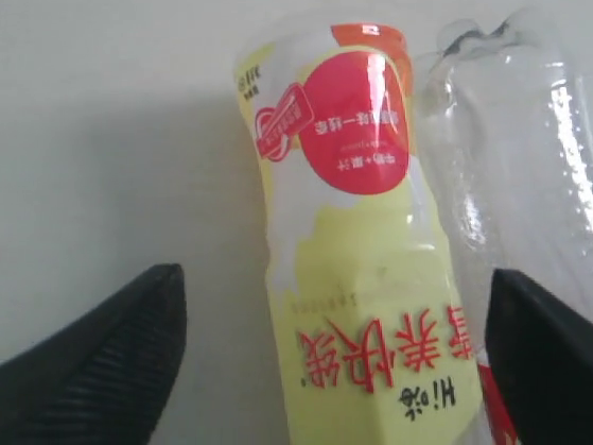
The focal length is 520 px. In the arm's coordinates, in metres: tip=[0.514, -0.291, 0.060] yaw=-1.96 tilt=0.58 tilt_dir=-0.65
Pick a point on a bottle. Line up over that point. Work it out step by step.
Bottle: at (378, 364)
Where the gripper would land: (328, 300)
Error right in the image ≈ 0.012 m
Error up in the image ≈ -0.016 m
Image right, in the arm's axes = (cos(yaw), sin(yaw)) = (cos(-1.96), sin(-1.96)) = (-0.379, -0.925)
Image up, in the arm's axes = (-sin(yaw), cos(yaw)) = (0.925, -0.379)
Move = error right × image right + error up × image up = 0.012 × (-0.379, -0.925) + (-0.016) × (0.925, -0.379) = (-0.019, -0.005) m
New position = tip + move = (0.514, -0.291) + (-0.019, -0.005) = (0.495, -0.296) m
Distance to move = √((-0.019)² + (-0.005)²) = 0.01965 m
Lined up to begin with (within 0.02 m)? 0.01965 < 0.02, so yes
